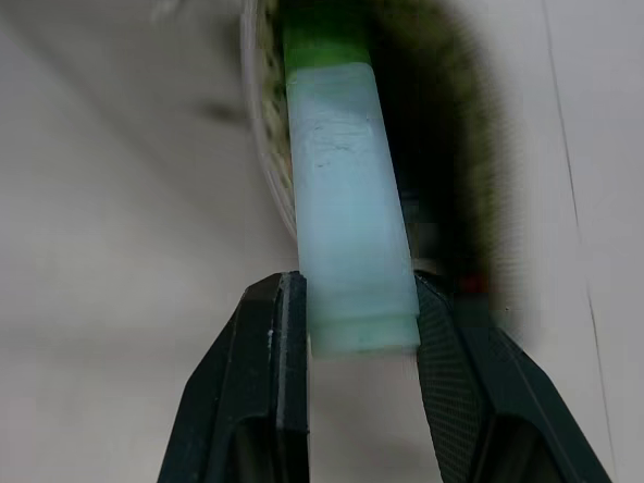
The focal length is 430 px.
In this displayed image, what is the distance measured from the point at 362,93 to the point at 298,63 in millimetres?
20

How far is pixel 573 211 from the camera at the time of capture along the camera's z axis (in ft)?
0.935

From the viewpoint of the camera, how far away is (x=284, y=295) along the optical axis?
0.079 meters

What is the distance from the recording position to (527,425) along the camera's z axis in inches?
2.33

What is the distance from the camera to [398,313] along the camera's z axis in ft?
0.276

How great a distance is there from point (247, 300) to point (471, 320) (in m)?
0.038

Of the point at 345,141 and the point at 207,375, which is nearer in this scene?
the point at 207,375

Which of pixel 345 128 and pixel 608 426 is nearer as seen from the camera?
pixel 345 128

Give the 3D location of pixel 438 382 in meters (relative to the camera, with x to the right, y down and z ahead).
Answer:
(0.021, 0.025, 0.077)

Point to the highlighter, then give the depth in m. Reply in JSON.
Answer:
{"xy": [354, 196], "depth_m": 0.096}

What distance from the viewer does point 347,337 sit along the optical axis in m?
0.083

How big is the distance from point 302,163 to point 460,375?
5.9 cm

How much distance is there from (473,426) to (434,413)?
1.7cm

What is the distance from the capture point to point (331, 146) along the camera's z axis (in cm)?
10.2

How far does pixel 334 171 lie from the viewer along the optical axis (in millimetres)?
99

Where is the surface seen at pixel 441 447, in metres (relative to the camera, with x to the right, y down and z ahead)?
(0.021, 0.037, 0.077)

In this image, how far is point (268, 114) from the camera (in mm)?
121

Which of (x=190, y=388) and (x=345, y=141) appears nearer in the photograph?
(x=190, y=388)
